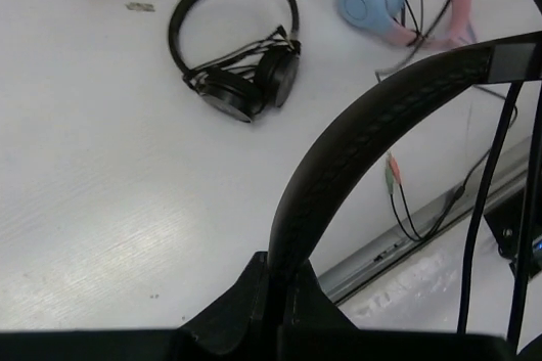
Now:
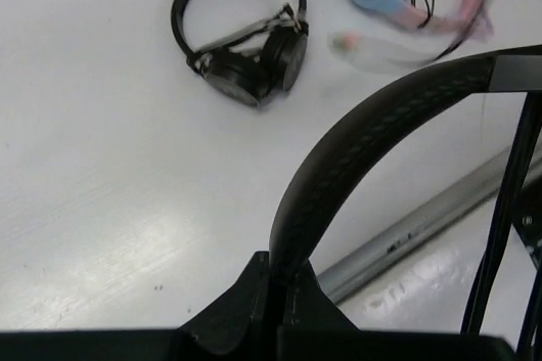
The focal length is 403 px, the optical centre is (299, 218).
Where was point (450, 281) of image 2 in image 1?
[433, 290]
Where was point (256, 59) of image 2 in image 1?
[249, 78]
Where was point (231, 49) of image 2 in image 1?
[225, 69]
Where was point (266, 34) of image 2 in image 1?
[259, 54]
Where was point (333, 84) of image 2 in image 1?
[324, 100]
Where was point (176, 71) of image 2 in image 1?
[172, 86]
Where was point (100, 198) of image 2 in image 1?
[98, 210]
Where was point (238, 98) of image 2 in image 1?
[232, 115]
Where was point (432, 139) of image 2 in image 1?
[418, 154]
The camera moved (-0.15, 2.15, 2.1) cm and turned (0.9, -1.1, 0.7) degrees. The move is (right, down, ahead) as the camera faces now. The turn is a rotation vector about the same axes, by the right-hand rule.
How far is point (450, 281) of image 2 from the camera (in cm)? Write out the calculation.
Same point in image 1: (433, 290)
Lens distortion: small
Without the rotation = (433, 290) rotated by (-0.9, 1.1, -0.7) degrees = (443, 295)
Disparity in y = 295 − 281 = 14 px
Pixels from centre = 295 − 218 = 77 px
Depth = (focal length × move down − pixels from centre × move ahead) ÷ disparity = (403 × 2.15 − 77 × 2.1) ÷ 14 = (866.45 − 161.7) ÷ 14 = 704.75 ÷ 14 = 50.3 cm
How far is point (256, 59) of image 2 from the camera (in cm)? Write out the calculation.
Same point in image 1: (249, 78)
Lens distortion: small
Without the rotation = (249, 78) rotated by (-0.9, 1.1, -0.7) degrees = (255, 86)
Disparity in y = 86 − 59 = 27 px
Pixels from centre = 86 − 218 = -132 px
Depth = (focal length × move down − pixels from centre × move ahead) ÷ disparity = (403 × 2.15 − (-132) × 2.1) ÷ 27 = (866.45 − (-277.2)) ÷ 27 = 1143.65 ÷ 27 = 42.4 cm
